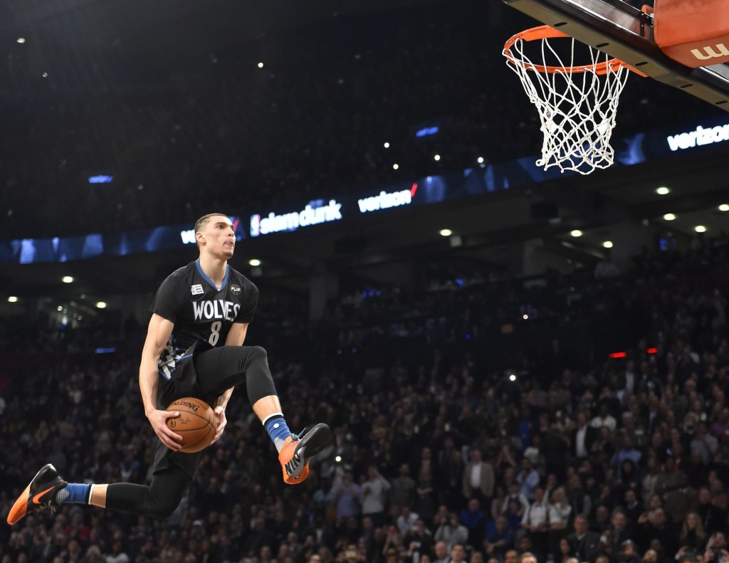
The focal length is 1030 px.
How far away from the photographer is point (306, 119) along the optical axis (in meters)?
29.6

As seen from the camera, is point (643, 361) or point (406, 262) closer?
point (643, 361)

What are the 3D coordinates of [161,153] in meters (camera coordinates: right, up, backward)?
(-6.12, 3.86, -31.00)

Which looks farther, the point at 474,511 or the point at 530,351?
the point at 530,351

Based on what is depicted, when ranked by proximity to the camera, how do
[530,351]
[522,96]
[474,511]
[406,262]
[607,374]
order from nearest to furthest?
[474,511], [607,374], [530,351], [522,96], [406,262]

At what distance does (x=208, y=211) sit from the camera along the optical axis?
28.2 meters

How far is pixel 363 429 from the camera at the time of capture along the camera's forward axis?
19.2m

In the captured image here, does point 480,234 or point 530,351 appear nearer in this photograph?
point 530,351

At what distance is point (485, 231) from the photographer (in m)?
27.9

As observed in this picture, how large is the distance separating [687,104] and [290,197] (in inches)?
410

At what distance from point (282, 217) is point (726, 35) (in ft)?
69.8

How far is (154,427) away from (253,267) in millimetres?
24433

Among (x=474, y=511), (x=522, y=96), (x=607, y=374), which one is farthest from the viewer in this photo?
(x=522, y=96)

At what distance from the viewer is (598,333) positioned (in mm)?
20312

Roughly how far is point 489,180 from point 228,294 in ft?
57.9

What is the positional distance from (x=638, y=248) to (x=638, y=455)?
11.5m

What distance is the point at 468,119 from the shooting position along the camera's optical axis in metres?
25.9

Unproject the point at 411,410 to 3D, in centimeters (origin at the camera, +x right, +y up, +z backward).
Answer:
(86, -237, -1894)

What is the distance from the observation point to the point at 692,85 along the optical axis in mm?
6672

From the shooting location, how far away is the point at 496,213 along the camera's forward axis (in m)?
26.3

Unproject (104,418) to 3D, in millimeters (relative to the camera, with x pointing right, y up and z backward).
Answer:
(-5881, -3105, -23266)

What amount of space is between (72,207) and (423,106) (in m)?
11.3

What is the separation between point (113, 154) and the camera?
31.6 m
